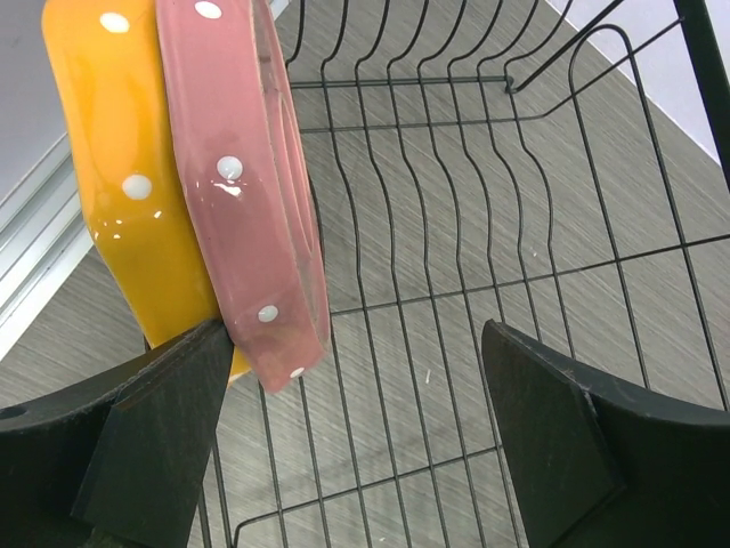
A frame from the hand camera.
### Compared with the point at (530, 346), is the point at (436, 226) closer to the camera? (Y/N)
N

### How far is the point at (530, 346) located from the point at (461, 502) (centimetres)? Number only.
26.7

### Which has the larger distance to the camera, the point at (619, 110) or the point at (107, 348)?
point at (619, 110)

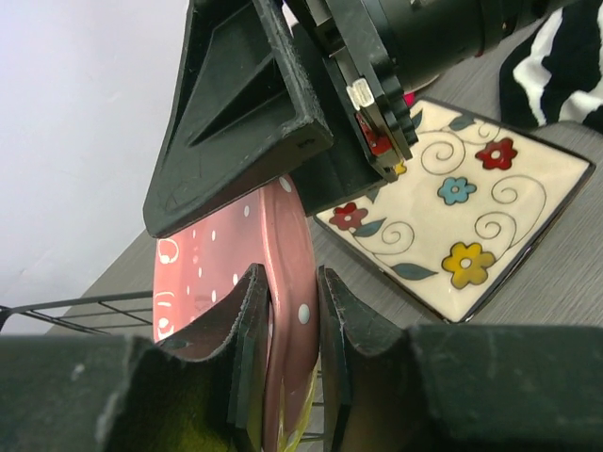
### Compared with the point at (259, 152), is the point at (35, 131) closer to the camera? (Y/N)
N

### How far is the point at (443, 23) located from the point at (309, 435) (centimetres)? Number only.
37.9

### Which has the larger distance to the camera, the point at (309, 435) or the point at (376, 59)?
point at (309, 435)

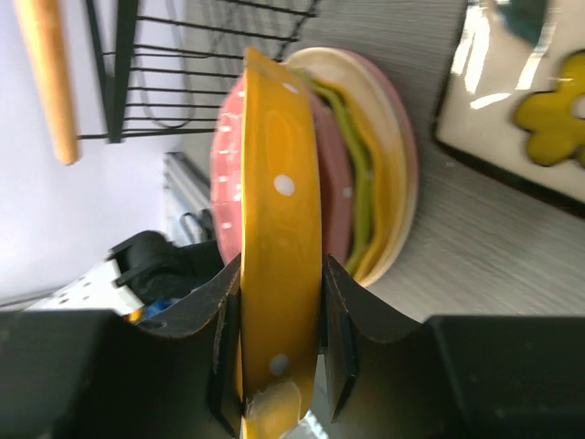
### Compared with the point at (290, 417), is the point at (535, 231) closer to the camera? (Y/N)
N

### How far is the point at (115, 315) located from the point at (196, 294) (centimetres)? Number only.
6.3

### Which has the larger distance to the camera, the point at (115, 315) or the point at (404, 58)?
point at (404, 58)

